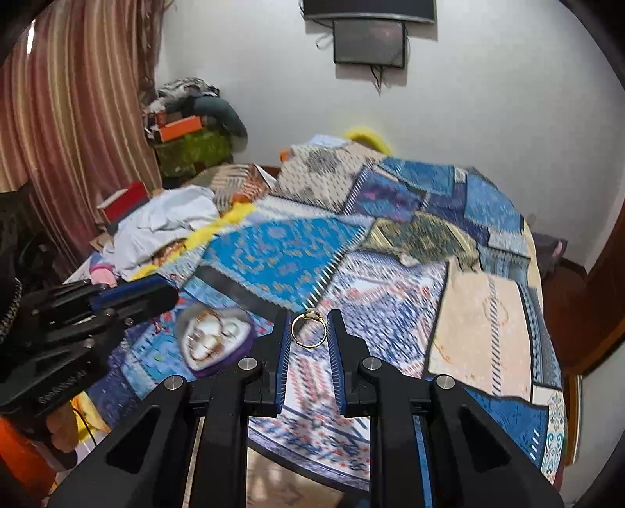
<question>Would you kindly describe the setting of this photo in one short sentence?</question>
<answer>It is a bedroom with a bed in front of a pale wall.</answer>
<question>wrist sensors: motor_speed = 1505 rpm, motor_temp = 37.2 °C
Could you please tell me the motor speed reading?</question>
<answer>The motor speed is 1505 rpm.</answer>
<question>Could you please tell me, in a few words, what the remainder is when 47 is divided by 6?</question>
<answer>The remainder is 5</answer>
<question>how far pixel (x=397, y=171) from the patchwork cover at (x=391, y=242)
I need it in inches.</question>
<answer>around 14.4 inches</answer>
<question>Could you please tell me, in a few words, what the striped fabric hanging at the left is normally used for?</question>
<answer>Covering a window</answer>
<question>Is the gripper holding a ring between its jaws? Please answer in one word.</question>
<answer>Yes</answer>
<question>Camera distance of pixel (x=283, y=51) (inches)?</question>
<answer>around 43.8 inches</answer>
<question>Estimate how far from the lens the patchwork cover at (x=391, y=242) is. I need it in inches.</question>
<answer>around 17.6 inches</answer>
